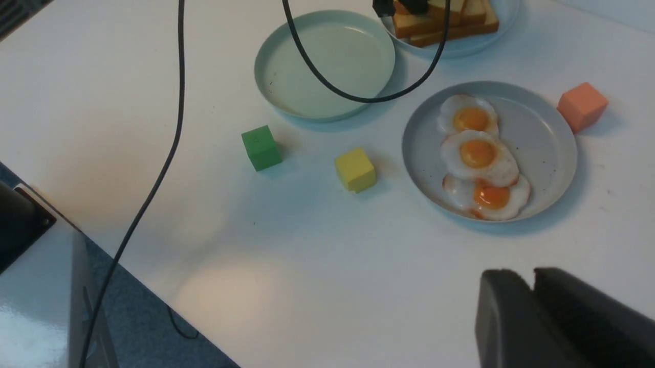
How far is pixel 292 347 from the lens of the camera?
464 mm

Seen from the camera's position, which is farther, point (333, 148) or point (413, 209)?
point (333, 148)

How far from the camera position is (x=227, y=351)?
473mm

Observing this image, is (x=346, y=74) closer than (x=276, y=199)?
No

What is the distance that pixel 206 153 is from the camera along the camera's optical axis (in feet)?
1.952

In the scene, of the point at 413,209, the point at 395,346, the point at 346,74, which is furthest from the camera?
the point at 346,74

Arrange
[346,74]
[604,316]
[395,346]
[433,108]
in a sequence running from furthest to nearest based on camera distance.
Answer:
[346,74]
[433,108]
[395,346]
[604,316]

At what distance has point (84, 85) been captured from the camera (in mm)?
689

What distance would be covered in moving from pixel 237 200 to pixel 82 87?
0.332 meters

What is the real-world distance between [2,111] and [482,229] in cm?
69.7

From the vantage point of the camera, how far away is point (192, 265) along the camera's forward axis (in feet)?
1.717

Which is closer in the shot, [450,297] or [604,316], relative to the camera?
[604,316]

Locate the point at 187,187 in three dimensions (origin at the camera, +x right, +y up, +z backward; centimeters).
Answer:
(-18.4, 0.6, -57.4)

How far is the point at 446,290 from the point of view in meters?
0.469

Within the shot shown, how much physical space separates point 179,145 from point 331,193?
0.219 m

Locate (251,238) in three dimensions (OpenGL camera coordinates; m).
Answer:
(-0.097, -0.052, -0.528)

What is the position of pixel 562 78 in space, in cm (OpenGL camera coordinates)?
(27.7, 14.0, -57.4)

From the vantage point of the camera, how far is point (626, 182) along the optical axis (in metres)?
0.497

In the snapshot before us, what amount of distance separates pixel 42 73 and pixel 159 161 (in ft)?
0.954

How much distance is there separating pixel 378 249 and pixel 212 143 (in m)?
0.261

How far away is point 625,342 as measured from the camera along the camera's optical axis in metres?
0.081

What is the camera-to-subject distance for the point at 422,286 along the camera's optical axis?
0.474m

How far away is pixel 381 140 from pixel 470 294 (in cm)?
20.9
